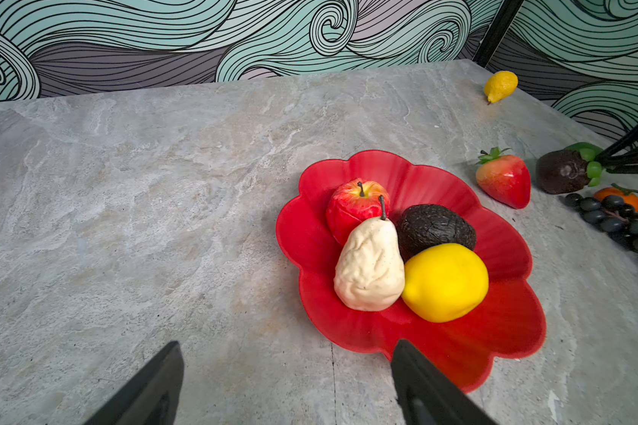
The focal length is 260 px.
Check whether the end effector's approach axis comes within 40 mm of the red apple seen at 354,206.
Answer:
no
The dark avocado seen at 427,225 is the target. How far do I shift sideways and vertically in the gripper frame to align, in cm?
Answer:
right by 15.1 cm and down by 5.2 cm
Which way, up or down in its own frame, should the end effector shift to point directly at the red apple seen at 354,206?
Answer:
down
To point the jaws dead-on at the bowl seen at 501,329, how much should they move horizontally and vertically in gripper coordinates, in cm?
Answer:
right by 18.9 cm and down by 10.3 cm
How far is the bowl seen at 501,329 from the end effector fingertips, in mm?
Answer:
233 mm
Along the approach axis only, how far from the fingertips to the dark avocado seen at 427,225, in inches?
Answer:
6.6 in
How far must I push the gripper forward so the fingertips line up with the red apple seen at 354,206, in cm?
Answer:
17.2 cm
